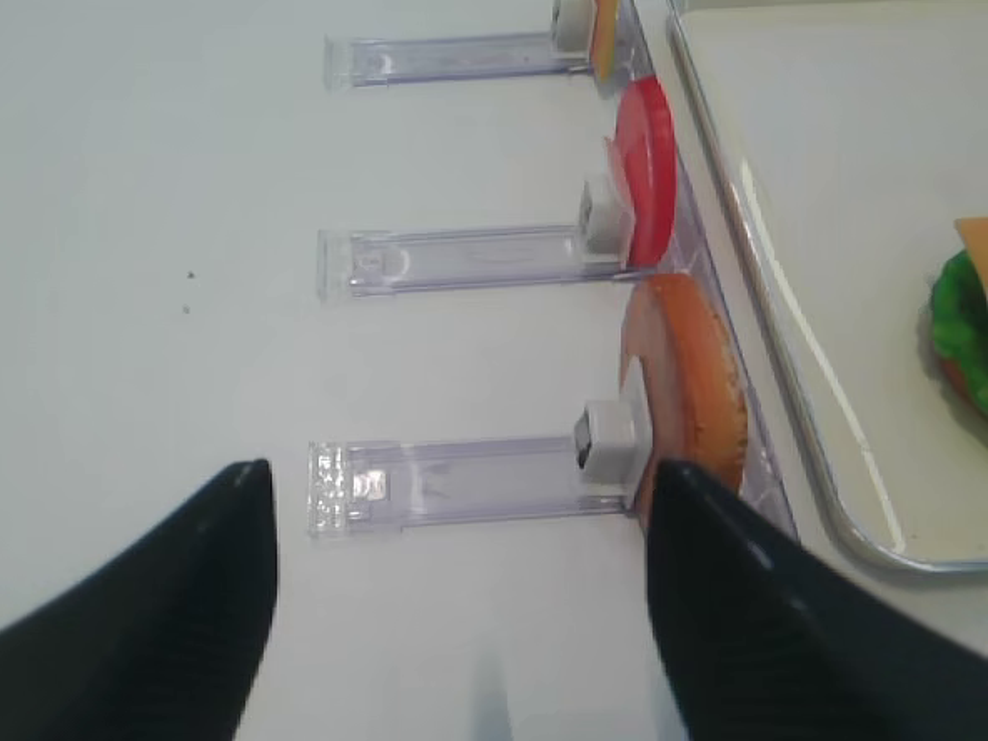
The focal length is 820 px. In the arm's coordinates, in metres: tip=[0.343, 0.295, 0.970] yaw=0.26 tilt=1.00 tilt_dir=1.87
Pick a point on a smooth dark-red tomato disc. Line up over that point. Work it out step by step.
Smooth dark-red tomato disc: pixel (646, 191)
Where the gripper would land: (490, 724)
Offset right in the picture ≈ 0.072 m
Offset up in the picture ≈ 0.187 m
Picture right, in the arm's axes = (cos(yaw), sin(yaw)) = (cos(0.26), sin(0.26)) = (0.966, 0.257)
Picture up, in the arm's axes = (-sin(yaw), cos(yaw)) = (-0.257, 0.966)
Move = offset right × picture right + offset up × picture up = 0.072 × (0.966, 0.257) + 0.187 × (-0.257, 0.966) = (0.021, 0.199) m
New position = tip + move = (0.343, 0.295) + (0.021, 0.199) = (0.364, 0.494) m
Length of the move = √(0.021² + 0.199²) = 0.200 m
Lined up already (within 0.02 m)? 0.200 ≥ 0.02, so no
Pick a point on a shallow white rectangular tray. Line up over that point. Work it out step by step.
Shallow white rectangular tray: pixel (855, 191)
Where the gripper would land: (490, 724)
Offset right in the picture ≈ 0.193 m
Offset up in the picture ≈ 0.239 m
Picture right, in the arm's axes = (cos(yaw), sin(yaw)) = (cos(0.26), sin(0.26)) = (0.966, 0.257)
Picture up, in the arm's axes = (-sin(yaw), cos(yaw)) = (-0.257, 0.966)
Move = offset right × picture right + offset up × picture up = 0.193 × (0.966, 0.257) + 0.239 × (-0.257, 0.966) = (0.125, 0.280) m
New position = tip + move = (0.343, 0.295) + (0.125, 0.280) = (0.468, 0.575) m
Length of the move = √(0.125² + 0.280²) = 0.307 m
Lined up already (within 0.02 m)? 0.307 ≥ 0.02, so no
